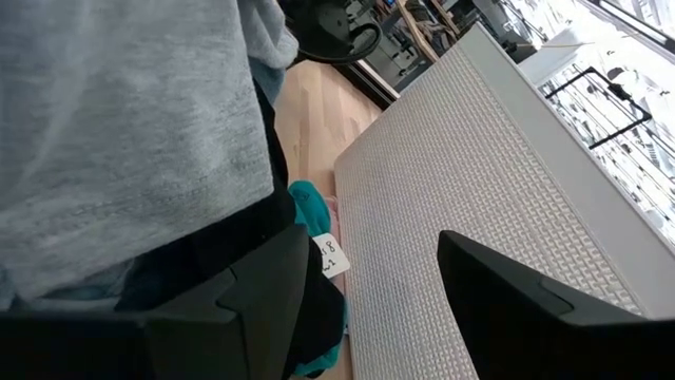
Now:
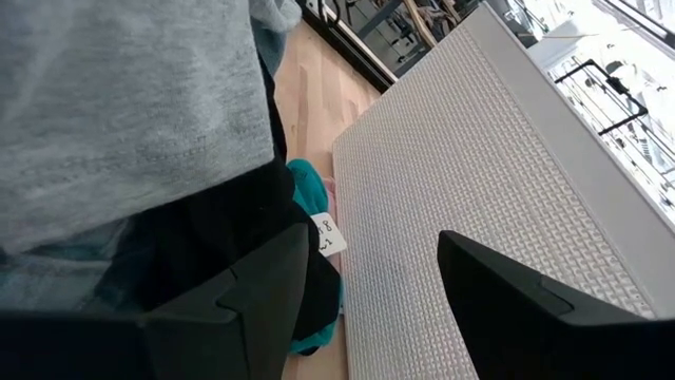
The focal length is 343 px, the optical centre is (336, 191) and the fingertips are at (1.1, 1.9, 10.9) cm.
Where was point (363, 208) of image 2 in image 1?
[366, 227]
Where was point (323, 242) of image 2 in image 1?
[326, 263]
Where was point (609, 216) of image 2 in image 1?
[606, 234]
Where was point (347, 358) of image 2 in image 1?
[353, 378]
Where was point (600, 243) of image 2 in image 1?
[599, 261]
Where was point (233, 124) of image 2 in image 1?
[234, 161]
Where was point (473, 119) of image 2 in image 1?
[470, 138]
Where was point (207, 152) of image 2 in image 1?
[209, 191]
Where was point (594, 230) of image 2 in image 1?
[592, 248]
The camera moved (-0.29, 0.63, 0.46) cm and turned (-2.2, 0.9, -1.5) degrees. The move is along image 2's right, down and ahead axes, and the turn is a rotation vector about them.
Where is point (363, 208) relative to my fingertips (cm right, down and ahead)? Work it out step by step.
Same point in image 1: (366, 227)
Lens distortion: small
Corrected for the turn = (366, 227) rotated by (2.2, -0.9, 1.5) degrees = (360, 214)
Parallax in y = 214 − 208 = 6 px, too small to triangulate
Depth ≈ 32.5 cm
Right of the camera = (x − centre x) × depth ÷ focal length = (363 − 336) × 32.5 ÷ 343 = 2.6 cm
Down from the camera = (y − centre y) × depth ÷ focal length = (208 − 191) × 32.5 ÷ 343 = 1.6 cm
From the fingertips = (right, down, depth) − fingertips = (2.6, 1.6, 32.5) − (1.1, 1.9, 10.9) = (1.5, -0.3, 21.6) cm
Between the fingers? no
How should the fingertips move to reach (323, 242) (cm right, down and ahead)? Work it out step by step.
Same point in image 1: (326, 263)
Lens distortion: small
Corrected for the turn = (326, 263) rotated by (2.2, -0.9, 1.5) degrees = (319, 249)
Parallax in y = 249 − 242 = 7 px, too small to triangulate
Depth ≈ 26.0 cm
Right of the camera = (x − centre x) × depth ÷ focal length = (323 − 336) × 26.0 ÷ 343 = -1.0 cm
Down from the camera = (y − centre y) × depth ÷ focal length = (242 − 191) × 26.0 ÷ 343 = 3.9 cm
From the fingertips = (right, down, depth) − fingertips = (-1.0, 3.9, 26.0) − (1.1, 1.9, 10.9) = (-2.1, 2.0, 15.1) cm
Between the fingers? no
